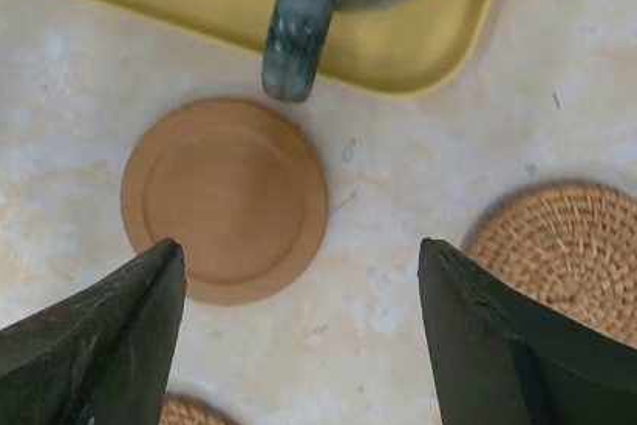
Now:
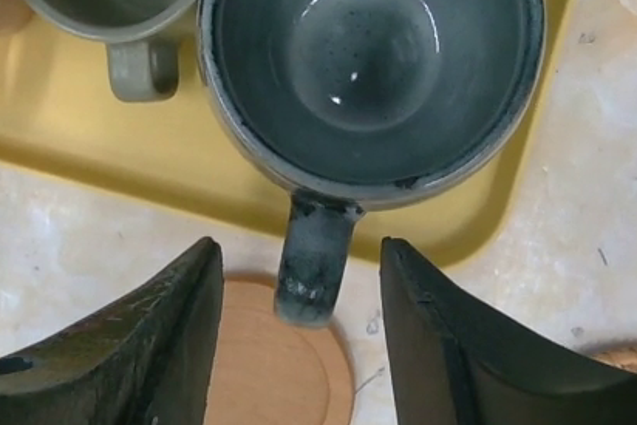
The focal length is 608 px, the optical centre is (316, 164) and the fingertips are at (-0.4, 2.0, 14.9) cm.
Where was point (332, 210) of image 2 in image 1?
out of view
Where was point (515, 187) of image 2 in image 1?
[481, 24]
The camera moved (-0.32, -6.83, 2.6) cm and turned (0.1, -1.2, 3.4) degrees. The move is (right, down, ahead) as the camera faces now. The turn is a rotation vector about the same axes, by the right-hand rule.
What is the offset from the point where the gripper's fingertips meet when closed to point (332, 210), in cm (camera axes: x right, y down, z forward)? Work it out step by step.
In image 1: out of view, so can't triangulate
Depth ≈ 15.7 cm
Right of the camera = (x - centre x) × depth / focal length = (332 - 316) × 15.7 / 608 = 0.4 cm
Down from the camera = (y - centre y) × depth / focal length = (210 - 164) × 15.7 / 608 = 1.2 cm
Offset = (right, down, depth) - fingertips = (0.4, 1.2, 15.7) - (-0.4, 2.0, 14.9) = (0.8, -0.8, 0.8) cm
Is that point where the fingertips would close? maybe
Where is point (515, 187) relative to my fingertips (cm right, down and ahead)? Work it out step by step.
In image 1: (481, 24)
Lens distortion: small
With the camera's turn undone = (481, 24) rotated by (-0.1, 1.2, -3.4) degrees = (486, 14)
Shift in y = 14 - 187 = -173 px
Pixels from centre = 14 - 164 = -150 px
Depth = (focal length × move down - pixels from centre × move ahead) / shift = (608 × (-6.83) - (-150) × 2.6) / (-173) = (-4152.64 - (-390)) / (-173) = -3762.64 / (-173) = 21.7 cm
Right of the camera = (x - centre x) × depth / focal length = (515 - 316) × 21.7 / 608 = 7.1 cm
Down from the camera = (y - centre y) × depth / focal length = (187 - 164) × 21.7 / 608 = 0.8 cm
Offset = (right, down, depth) - fingertips = (7.1, 0.8, 21.7) - (-0.4, 2.0, 14.9) = (7.5, -1.2, 6.8) cm
Is that point where the fingertips would close? no
